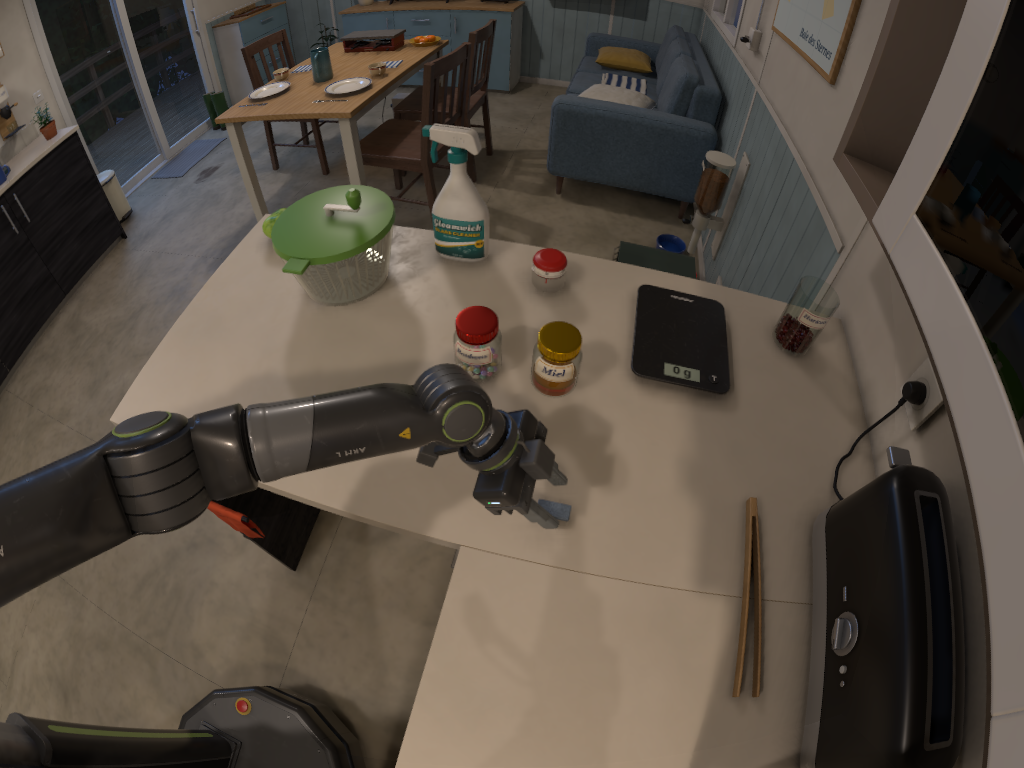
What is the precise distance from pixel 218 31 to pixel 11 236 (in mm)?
2721

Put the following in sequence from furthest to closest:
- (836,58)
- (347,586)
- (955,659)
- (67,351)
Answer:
(67,351) > (347,586) > (836,58) > (955,659)

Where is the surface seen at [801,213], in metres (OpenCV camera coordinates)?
(0.801, -0.472, 1.131)

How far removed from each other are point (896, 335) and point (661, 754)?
0.747 metres

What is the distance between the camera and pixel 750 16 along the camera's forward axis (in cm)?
165.0

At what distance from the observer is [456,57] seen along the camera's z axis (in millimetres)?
1777

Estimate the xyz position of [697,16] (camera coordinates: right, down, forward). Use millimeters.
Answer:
(1503, -2977, 2971)

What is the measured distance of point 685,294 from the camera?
85.7 centimetres

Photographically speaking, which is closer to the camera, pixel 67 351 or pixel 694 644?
pixel 694 644

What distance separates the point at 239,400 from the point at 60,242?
106.70 inches

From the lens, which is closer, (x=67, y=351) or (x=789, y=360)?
(x=789, y=360)

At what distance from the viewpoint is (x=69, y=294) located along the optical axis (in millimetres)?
2143

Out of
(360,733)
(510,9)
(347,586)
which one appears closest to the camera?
(360,733)

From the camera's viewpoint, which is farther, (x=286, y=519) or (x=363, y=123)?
(x=363, y=123)

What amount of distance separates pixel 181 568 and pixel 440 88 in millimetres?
2844

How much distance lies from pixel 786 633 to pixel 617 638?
239 mm

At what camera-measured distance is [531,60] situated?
3663 millimetres

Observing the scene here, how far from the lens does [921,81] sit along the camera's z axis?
28.1 centimetres

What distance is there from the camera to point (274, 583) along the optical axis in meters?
1.363

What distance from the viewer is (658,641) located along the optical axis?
0.524m

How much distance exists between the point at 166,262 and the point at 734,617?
3.082 meters

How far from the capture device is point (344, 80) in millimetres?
1953

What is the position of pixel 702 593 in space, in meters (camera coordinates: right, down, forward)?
(0.247, 0.271, 0.559)
